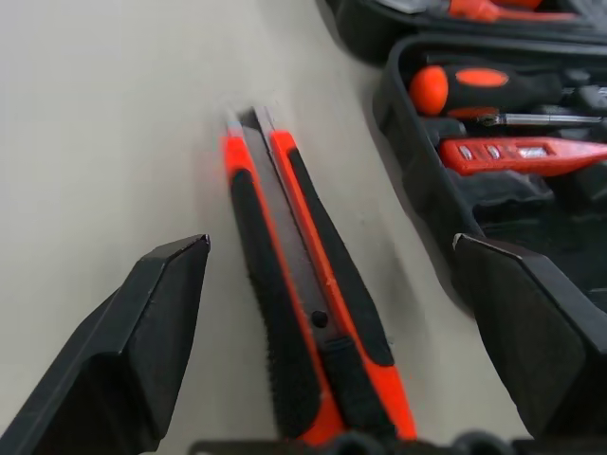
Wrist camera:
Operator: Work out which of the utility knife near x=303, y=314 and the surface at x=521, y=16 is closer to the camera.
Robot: The utility knife near x=303, y=314, I think.
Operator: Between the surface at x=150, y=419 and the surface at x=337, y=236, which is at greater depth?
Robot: That would be the surface at x=337, y=236.
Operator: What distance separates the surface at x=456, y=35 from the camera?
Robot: It's 7.4 inches away.
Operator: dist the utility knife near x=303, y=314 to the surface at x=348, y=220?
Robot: Somewhere around 1.8 inches.
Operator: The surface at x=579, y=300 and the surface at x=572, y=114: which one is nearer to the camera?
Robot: Should be the surface at x=579, y=300.
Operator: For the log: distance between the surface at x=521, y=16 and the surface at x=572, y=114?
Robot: I'd say 2.7 inches.
